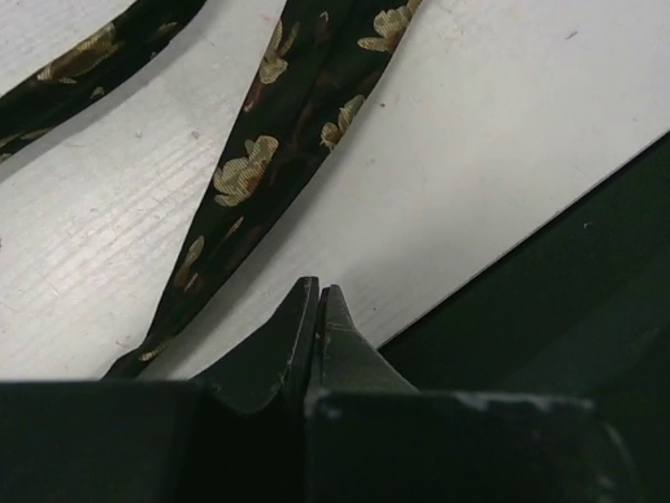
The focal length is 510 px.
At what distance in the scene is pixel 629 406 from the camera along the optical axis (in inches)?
8.25

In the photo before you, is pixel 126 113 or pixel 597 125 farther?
pixel 597 125

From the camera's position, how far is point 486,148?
203 mm

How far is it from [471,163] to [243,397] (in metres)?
0.158

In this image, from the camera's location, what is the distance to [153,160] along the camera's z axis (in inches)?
7.45

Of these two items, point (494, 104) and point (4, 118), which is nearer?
point (4, 118)

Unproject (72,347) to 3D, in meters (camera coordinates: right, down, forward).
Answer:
(-0.096, 0.035, 0.187)

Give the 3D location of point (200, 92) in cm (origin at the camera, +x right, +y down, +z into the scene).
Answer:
(-5.1, -6.0, 19.1)

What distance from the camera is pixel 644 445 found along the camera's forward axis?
0.211 metres

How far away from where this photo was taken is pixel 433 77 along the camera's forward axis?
200 millimetres

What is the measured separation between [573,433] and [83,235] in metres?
0.189

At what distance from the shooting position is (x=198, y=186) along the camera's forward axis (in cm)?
19.1

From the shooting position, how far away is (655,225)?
210 millimetres

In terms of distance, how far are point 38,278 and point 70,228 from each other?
0.022 meters

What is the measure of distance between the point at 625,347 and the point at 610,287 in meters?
0.025

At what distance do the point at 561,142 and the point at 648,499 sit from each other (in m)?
0.151

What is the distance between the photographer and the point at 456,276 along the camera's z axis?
20.2 centimetres

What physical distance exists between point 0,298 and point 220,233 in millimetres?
83

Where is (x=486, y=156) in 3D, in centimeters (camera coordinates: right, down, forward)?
(6.1, -3.8, 20.3)

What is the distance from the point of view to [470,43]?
0.661ft

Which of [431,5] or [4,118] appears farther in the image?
[431,5]
